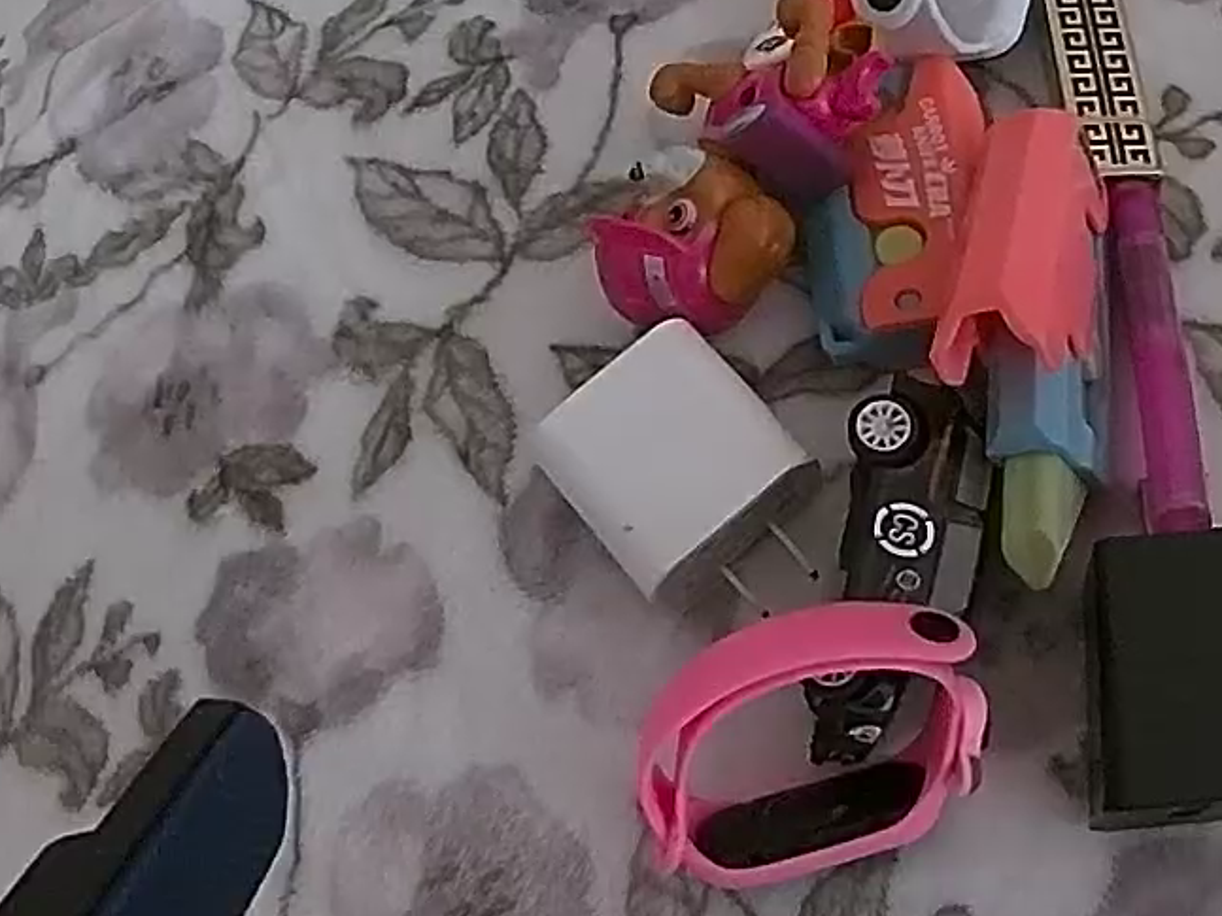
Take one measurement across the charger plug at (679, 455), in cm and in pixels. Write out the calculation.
Real size ≈ 4.2 cm
Edges: (592, 530), (754, 391)
Size in pixels = √((754 - 592)² + (530 - 391)²) = 213 px
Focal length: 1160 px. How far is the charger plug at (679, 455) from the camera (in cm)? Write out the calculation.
Depth = focal length × real size / size in pixels = 1160 × 4.2 / 213 = 22.9 cm
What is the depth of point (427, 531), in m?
0.253
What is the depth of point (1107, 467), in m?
0.225
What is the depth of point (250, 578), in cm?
25.3
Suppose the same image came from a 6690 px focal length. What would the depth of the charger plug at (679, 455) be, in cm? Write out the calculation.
Depth = focal length × real size / size in pixels = 6690 × 4.2 / 213 = 131.9 cm
